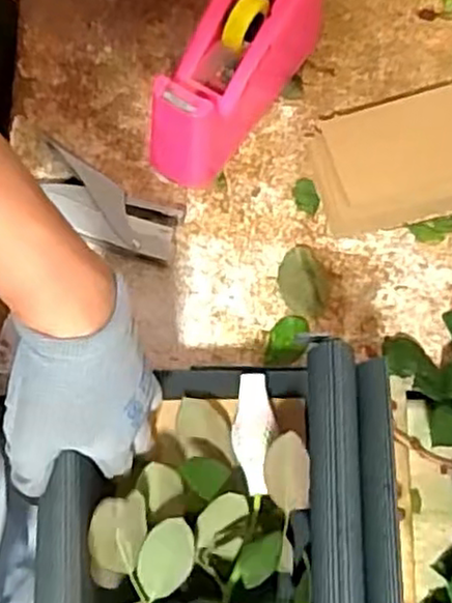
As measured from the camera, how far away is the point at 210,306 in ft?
2.035

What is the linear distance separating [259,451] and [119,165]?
11.39 inches

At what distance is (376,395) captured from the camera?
19.67 inches

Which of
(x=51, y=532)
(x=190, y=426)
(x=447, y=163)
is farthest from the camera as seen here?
(x=447, y=163)

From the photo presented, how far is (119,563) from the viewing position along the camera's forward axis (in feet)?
1.455

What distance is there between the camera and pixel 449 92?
2.095 ft

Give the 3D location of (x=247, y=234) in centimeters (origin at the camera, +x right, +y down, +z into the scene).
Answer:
(1.8, -5.8, 63.6)

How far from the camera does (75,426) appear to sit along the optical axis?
15.35 inches

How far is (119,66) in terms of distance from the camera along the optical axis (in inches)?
26.24

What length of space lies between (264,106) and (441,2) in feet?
0.634

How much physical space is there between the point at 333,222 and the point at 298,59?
0.149 metres

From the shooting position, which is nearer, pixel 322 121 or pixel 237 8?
pixel 237 8

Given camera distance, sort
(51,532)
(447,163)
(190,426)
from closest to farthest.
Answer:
(51,532), (190,426), (447,163)

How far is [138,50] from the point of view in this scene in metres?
0.669

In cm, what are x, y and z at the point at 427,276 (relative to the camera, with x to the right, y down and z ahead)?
(17.3, -2.1, 62.7)

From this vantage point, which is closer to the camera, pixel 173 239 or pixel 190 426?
pixel 190 426

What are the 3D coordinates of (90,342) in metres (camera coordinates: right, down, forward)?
(-0.069, 0.021, 0.366)

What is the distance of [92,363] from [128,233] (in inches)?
9.98

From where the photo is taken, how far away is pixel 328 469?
0.450 meters

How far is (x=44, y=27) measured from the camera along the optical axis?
671 mm

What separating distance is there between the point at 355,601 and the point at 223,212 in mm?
342

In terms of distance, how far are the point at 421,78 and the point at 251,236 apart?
0.707 ft
